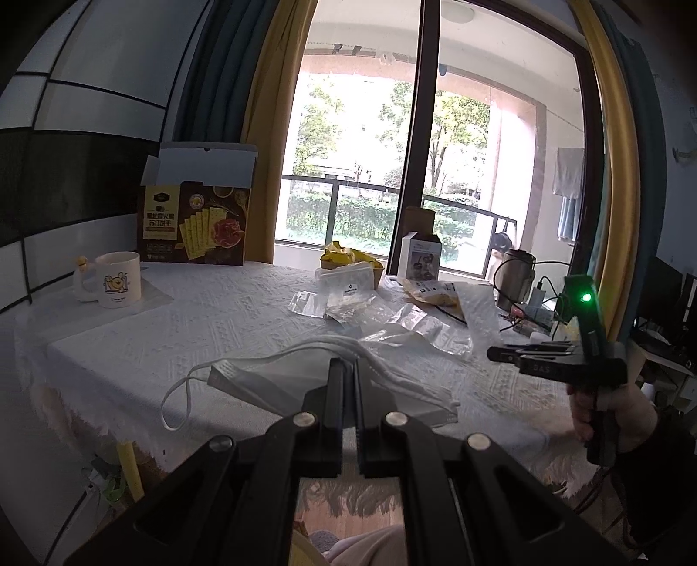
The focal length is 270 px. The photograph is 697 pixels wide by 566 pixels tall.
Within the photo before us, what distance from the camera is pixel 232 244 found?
67.2 cm

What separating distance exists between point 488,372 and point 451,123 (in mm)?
2597

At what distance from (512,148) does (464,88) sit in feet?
2.48

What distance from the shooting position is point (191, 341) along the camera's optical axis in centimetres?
32.4

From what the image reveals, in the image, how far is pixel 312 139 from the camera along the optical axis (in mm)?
2184

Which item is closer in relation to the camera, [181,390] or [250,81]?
[181,390]

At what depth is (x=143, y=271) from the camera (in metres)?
0.52

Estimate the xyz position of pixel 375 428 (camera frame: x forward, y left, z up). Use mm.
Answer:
(76, -10, -41)

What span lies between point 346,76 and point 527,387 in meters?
2.71

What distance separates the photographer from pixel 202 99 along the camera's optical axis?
23.33 inches

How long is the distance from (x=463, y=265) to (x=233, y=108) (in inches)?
95.03

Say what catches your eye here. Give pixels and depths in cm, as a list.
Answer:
- opened cracker box (196, 222): 61.7 cm
- white face mask (270, 379): 14.9 cm
- mug (118, 279): 33.7 cm

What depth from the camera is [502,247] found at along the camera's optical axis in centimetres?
218.9

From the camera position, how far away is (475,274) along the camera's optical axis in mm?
2442

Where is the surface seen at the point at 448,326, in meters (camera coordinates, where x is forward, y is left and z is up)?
(0.500, -0.205, -0.058)

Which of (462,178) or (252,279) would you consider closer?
(252,279)

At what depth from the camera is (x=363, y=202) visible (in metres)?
2.33

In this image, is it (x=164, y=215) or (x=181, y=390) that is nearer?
(x=181, y=390)
